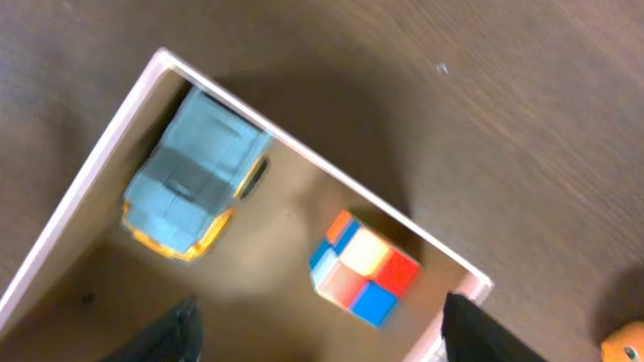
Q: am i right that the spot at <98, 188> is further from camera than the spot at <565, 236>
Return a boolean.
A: False
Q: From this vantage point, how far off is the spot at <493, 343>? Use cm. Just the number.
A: 6.9
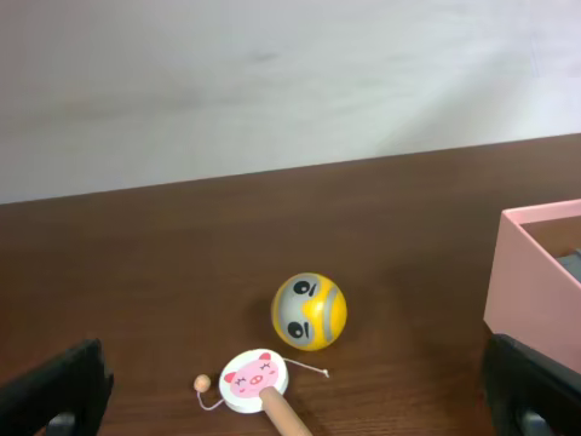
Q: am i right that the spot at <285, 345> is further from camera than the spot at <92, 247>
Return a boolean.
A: False
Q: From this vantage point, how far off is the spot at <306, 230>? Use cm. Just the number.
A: 46.9
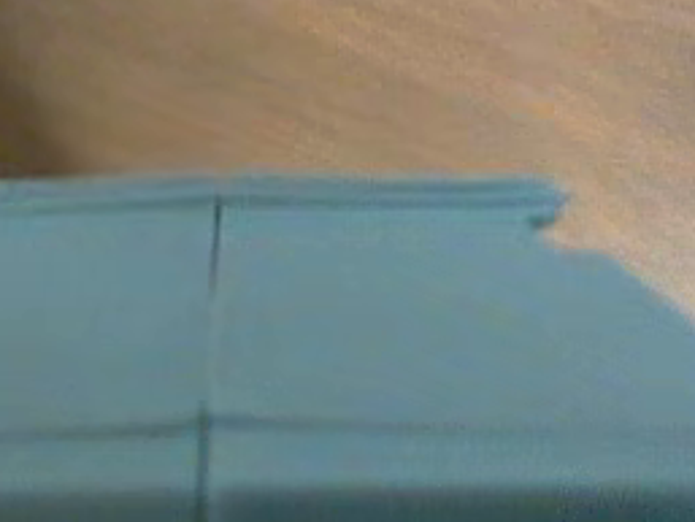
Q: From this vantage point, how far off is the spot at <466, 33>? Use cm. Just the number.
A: 24.7
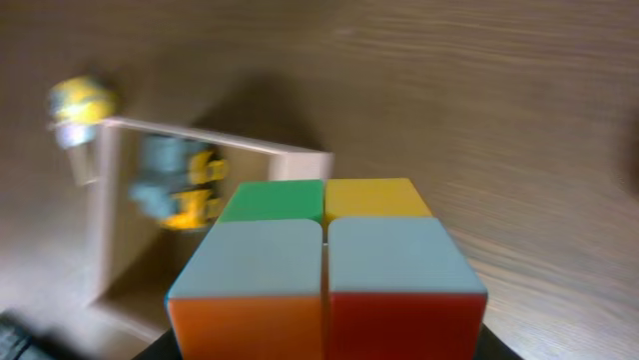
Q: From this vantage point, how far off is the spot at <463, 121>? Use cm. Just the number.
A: 27.6
